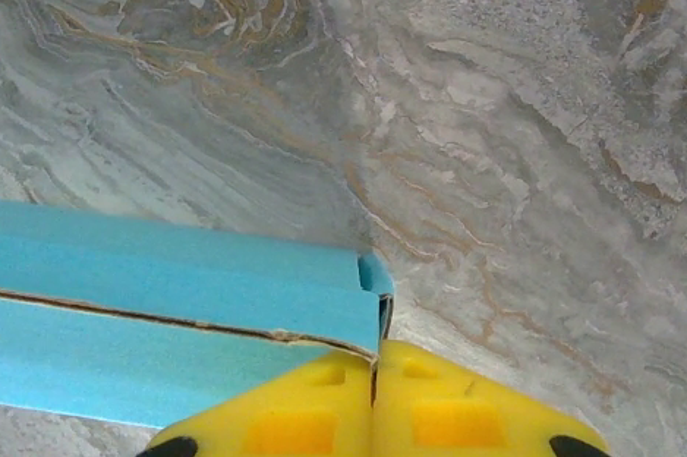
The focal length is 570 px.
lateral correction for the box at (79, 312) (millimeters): 49 left
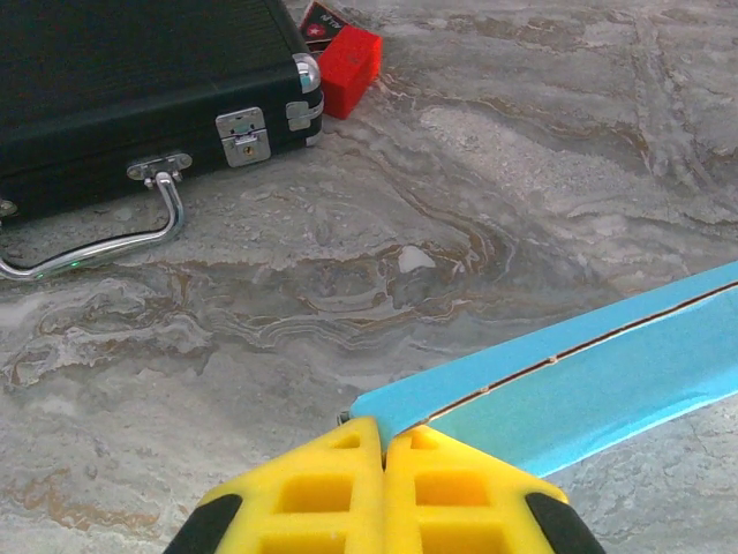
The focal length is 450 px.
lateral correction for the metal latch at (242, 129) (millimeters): 80 left
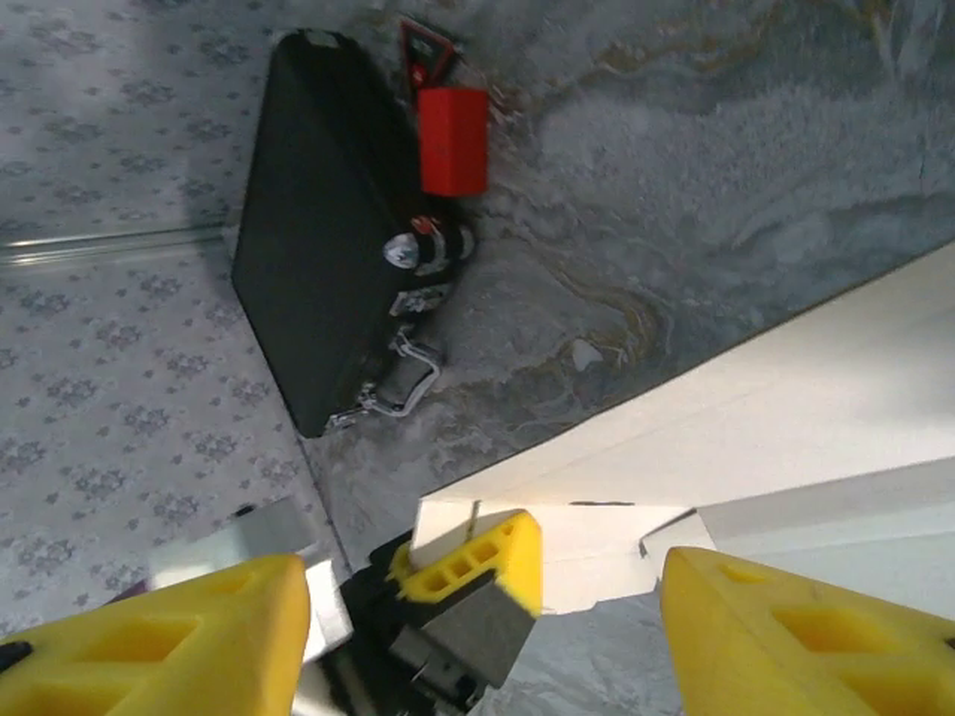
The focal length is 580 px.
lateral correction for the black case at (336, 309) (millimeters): 105 left
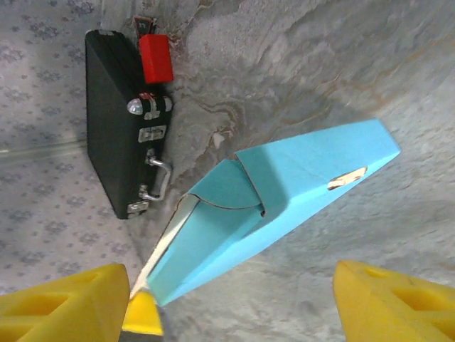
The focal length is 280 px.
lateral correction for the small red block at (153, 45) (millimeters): 99 left
